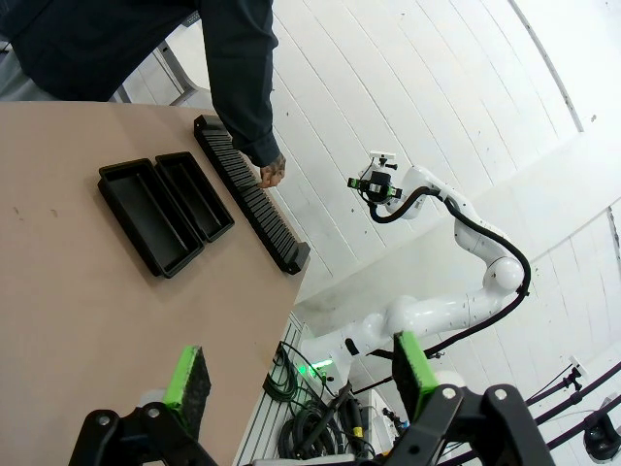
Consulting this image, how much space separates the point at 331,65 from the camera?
72.46 inches

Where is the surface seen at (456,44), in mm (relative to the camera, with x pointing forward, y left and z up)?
(1671, -844, 1104)

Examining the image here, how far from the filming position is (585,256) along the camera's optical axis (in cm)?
177.0

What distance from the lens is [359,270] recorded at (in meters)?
2.056

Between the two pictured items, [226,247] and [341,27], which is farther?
[341,27]

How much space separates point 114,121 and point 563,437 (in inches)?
47.46

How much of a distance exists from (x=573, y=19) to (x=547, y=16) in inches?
8.25

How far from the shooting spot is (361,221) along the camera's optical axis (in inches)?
79.48

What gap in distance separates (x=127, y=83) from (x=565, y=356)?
146.85 inches

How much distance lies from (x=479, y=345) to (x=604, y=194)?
1.287 m

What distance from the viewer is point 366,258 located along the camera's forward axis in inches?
81.47

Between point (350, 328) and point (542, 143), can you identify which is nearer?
point (350, 328)

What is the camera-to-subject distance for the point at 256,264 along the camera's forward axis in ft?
2.586

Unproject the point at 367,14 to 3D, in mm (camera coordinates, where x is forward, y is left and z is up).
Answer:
(1722, -336, 1288)

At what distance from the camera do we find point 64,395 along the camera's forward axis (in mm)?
258

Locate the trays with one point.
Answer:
(141, 216)

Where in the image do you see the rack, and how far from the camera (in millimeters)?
[250, 203], 886 millimeters

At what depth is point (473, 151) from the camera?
5.929 ft

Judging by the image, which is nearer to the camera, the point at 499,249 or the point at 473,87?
the point at 499,249
